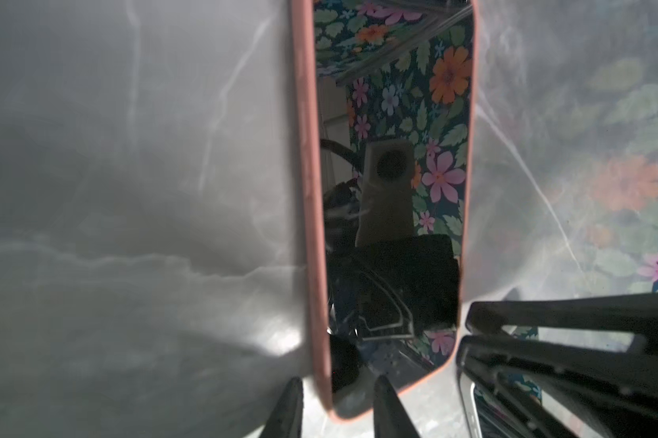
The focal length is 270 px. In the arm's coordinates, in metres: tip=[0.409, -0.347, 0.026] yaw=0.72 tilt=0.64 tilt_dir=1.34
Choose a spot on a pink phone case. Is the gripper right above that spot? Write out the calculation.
Pink phone case: pixel (303, 33)
Going straight down, the gripper lands at: (337, 394)
Gap right in the picture ≈ -0.011 m
Gap up in the picture ≈ 0.107 m
Picture right, in the arm's axes = (cos(yaw), sin(yaw)) = (cos(0.72), sin(0.72)) = (0.752, 0.659)
Picture up, in the arm's axes = (-sin(yaw), cos(yaw)) = (-0.659, 0.752)
Move = gap right × picture right + gap up × picture up = -0.011 × (0.752, 0.659) + 0.107 × (-0.659, 0.752) = (-0.079, 0.073) m
New position = tip + move = (0.409, -0.347) + (-0.079, 0.073) = (0.330, -0.274) m
Distance to move = √((-0.079)² + 0.073²) = 0.108 m
Lined up (within 0.02 m)? 0.108 ≥ 0.02, so no
